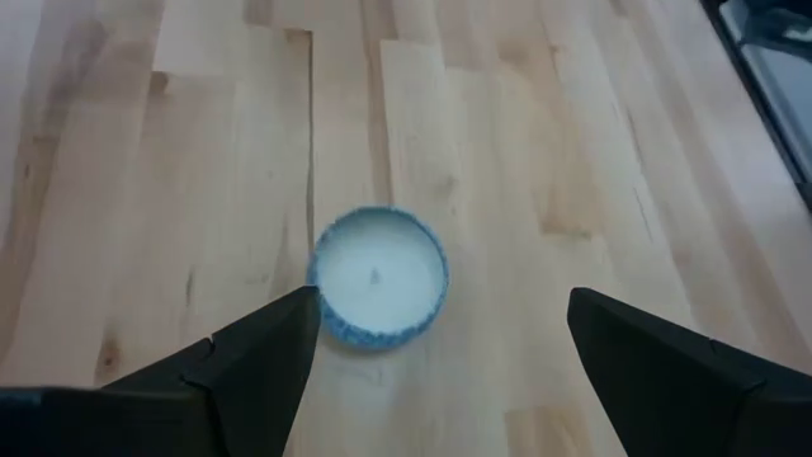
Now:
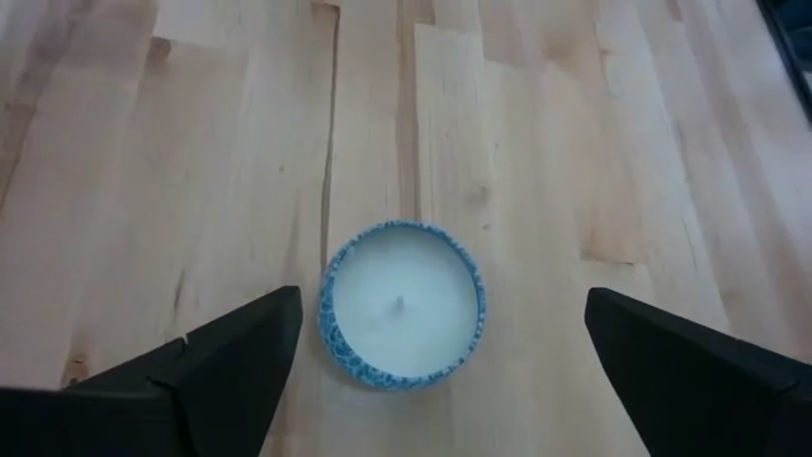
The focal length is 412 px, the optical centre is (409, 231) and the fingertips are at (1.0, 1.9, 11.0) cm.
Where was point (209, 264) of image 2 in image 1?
[214, 260]
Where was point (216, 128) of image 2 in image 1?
[212, 145]
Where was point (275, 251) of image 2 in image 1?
[270, 246]
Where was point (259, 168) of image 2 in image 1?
[250, 176]
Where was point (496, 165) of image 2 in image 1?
[459, 158]
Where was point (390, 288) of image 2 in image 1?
[366, 262]
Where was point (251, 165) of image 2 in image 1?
[244, 174]
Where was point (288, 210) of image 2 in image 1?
[279, 211]
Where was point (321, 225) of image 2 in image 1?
[307, 220]
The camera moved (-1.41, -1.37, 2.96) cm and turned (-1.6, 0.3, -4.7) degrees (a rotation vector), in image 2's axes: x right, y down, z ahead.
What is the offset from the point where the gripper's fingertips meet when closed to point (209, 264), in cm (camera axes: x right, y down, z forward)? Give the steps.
In image 1: (214, 260)
Lens distortion: small
Corrected for the turn = (214, 260) rotated by (1.6, -0.3, 4.7) degrees = (210, 232)
Shift in y = 232 - 264 = -32 px
Pixels from centre = 232 - 231 = 1 px
Depth = (focal length × move down - pixels from centre × move ahead) / shift = (412 × (-1.37) - 1 × 2.96) / (-32) = (-564.44 - 2.96) / (-32) = -567.4 / (-32) = 17.7 cm
Right of the camera = (x - centre x) × depth / focal length = (209 - 409) × 17.7 / 412 = -8.6 cm
Down from the camera = (y - centre y) × depth / focal length = (264 - 231) × 17.7 / 412 = 1.4 cm
From the fingertips = (right, down, depth) - fingertips = (-8.6, 1.4, 17.7) - (1.0, 1.9, 11.0) = (-9.6, -0.5, 6.7) cm
Between the fingers? no
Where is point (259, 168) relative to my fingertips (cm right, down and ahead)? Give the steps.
In image 1: (250, 176)
Lens distortion: small
Corrected for the turn = (250, 176) rotated by (1.6, -0.3, 4.7) degrees = (252, 151)
Shift in y = 151 - 168 = -17 px
Pixels from centre = 151 - 231 = -80 px
Depth = (focal length × move down - pixels from centre × move ahead) / shift = (412 × (-1.37) - (-80) × 2.96) / (-17) = (-564.44 - (-236.8)) / (-17) = -327.64 / (-17) = 19.3 cm
Right of the camera = (x - centre x) × depth / focal length = (259 - 409) × 19.3 / 412 = -7.0 cm
Down from the camera = (y - centre y) × depth / focal length = (168 - 231) × 19.3 / 412 = -3.0 cm
From the fingertips = (right, down, depth) - fingertips = (-7.0, -3.0, 19.3) - (1.0, 1.9, 11.0) = (-8.0, -4.9, 8.3) cm
Between the fingers? no
